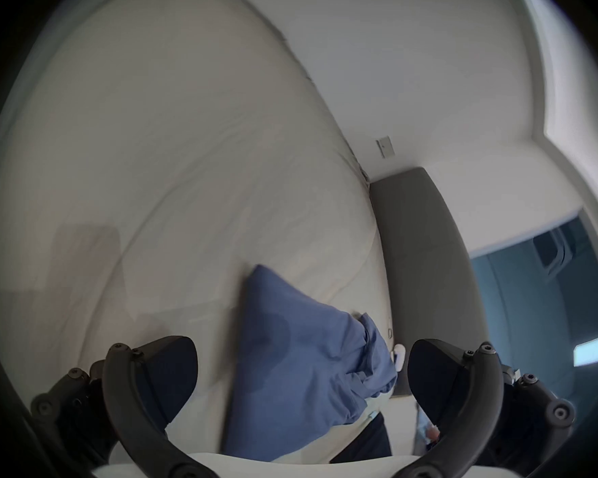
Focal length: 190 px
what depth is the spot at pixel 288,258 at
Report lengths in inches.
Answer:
It's 9.1 in away.
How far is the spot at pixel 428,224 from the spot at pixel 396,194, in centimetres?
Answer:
Approximately 36.7 cm.
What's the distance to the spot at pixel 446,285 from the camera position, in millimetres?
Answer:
Around 790 mm.
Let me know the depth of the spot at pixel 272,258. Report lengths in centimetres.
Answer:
Somewhere near 20.4 cm.
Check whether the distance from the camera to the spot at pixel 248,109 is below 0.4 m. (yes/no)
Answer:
Yes
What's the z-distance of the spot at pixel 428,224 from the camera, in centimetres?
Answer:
I'd say 101.9 cm.
